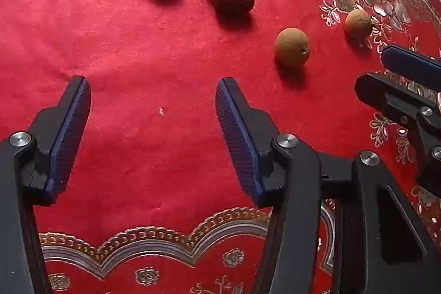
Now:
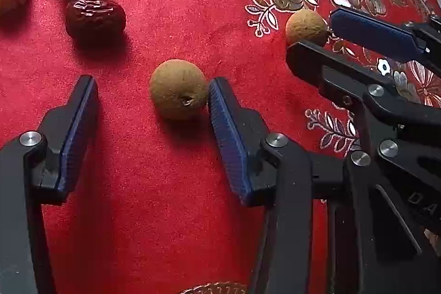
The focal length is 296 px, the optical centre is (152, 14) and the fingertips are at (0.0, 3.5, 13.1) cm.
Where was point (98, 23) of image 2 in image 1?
[241, 0]
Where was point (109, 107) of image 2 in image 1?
[244, 56]
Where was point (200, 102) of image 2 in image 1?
[305, 53]
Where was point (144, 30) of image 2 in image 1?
[261, 12]
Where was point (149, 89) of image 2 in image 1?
[271, 46]
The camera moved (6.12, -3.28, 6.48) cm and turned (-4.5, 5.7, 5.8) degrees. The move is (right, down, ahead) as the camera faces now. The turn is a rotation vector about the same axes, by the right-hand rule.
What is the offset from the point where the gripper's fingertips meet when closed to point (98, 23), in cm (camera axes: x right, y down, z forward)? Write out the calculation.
Same point in image 1: (241, 0)
Lens distortion: small
Corrected for the turn = (241, 0) rotated by (4.5, -5.7, -5.8) degrees = (207, -30)
Shift in x = 207 − 98 = 109 px
Pixels from centre = 207 − 152 = 55 px
Depth = (focal length × move right − pixels from centre × move ahead) / shift = (296 × 6.12 − 55 × 6.48) / 109 = (1811.52 − 356.4) / 109 = 1455.12 / 109 = 13.3 cm
Right of the camera = (x − centre x) × depth / focal length = (98 − 152) × 13.3 / 296 = -2.4 cm
Down from the camera = (y − centre y) × depth / focal length = (23 − 14) × 13.3 / 296 = 0.4 cm
From the fingertips = (right, down, depth) − fingertips = (-2.4, 0.4, 13.3) − (0.0, 3.5, 13.1) = (-2.4, -3.1, 0.2) cm
Between the fingers? no
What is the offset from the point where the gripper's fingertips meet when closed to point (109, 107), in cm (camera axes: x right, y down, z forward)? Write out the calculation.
Same point in image 1: (244, 56)
Lens distortion: too large to triangulate
Depth by eye ≈ 12.4 cm
Right of the camera ≈ -1.9 cm
Down from the camera ≈ 4.1 cm
From the fingertips = (right, down, depth) − fingertips = (-1.9, 4.1, 12.4) − (0.0, 3.5, 13.1) = (-1.9, 0.6, -0.7) cm
Between the fingers? yes
